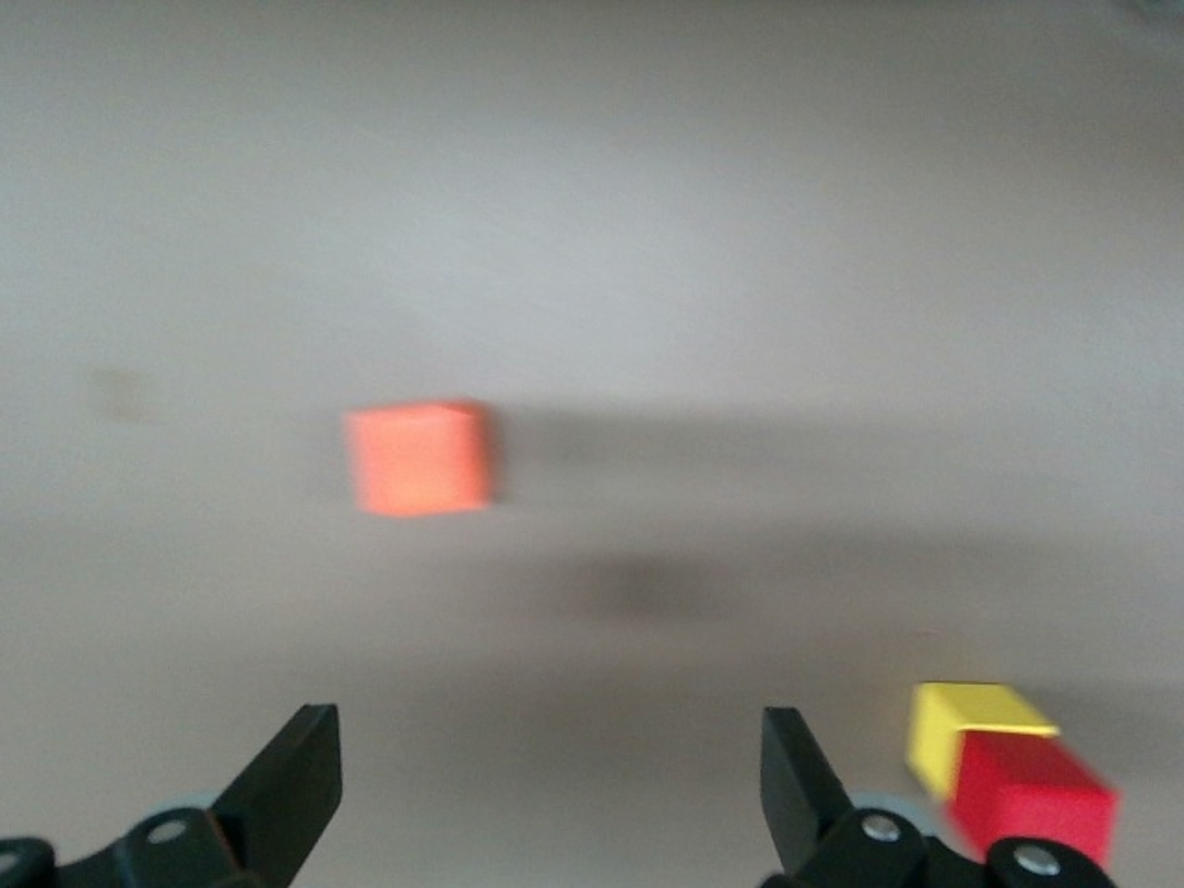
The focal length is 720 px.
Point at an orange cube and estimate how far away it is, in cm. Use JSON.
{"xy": [420, 459], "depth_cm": 34.6}
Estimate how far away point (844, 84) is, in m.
0.36
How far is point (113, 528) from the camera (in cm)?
39.9
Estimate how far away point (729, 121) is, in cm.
36.1
